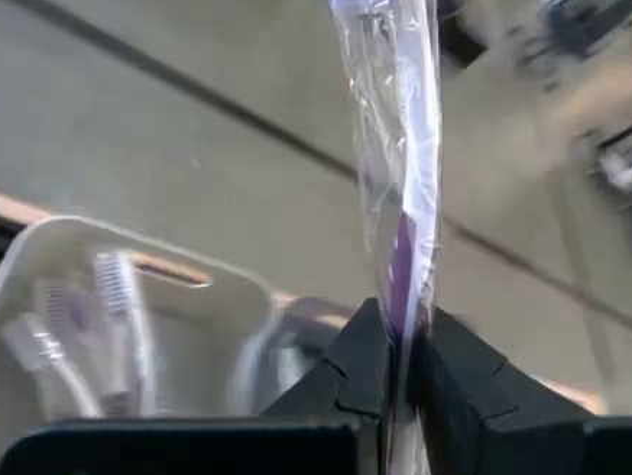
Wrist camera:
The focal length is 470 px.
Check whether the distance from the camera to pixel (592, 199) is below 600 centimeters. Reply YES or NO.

YES

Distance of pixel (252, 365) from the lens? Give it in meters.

Approximately 0.309 meters.

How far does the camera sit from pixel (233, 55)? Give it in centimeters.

179.5 centimeters, roughly.

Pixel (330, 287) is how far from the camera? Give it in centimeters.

Its depth is about 155.0 centimeters.

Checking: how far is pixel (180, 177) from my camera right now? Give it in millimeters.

It's roughly 1412 millimeters from the lens.

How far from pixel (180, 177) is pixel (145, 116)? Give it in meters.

~0.218 meters

